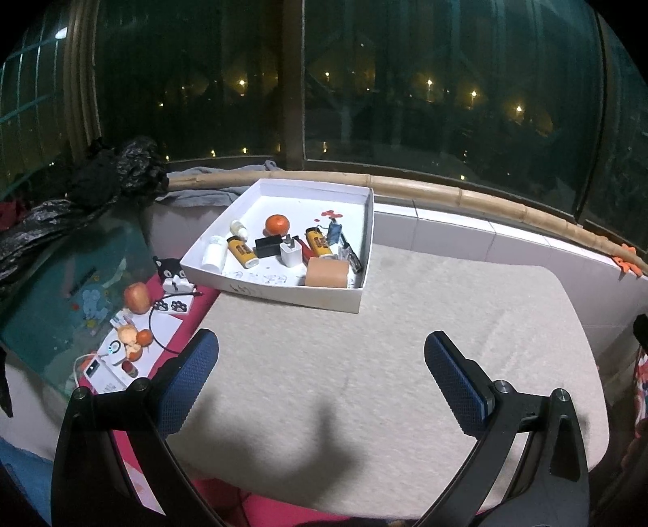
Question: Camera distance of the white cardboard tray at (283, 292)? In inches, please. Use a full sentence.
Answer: The white cardboard tray at (283, 292) appears at a camera distance of 11.3 in.

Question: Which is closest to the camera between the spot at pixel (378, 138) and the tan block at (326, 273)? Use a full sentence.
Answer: Of the spot at pixel (378, 138) and the tan block at (326, 273), nearest the camera position is the tan block at (326, 273).

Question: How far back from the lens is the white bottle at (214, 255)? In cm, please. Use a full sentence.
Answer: The white bottle at (214, 255) appears at a camera distance of 32.9 cm.

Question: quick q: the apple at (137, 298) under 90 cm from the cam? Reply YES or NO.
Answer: YES

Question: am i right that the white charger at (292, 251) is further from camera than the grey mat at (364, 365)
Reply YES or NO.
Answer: YES

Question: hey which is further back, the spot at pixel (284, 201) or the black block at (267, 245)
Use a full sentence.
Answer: Of the spot at pixel (284, 201) and the black block at (267, 245), the camera is farther from the spot at pixel (284, 201).

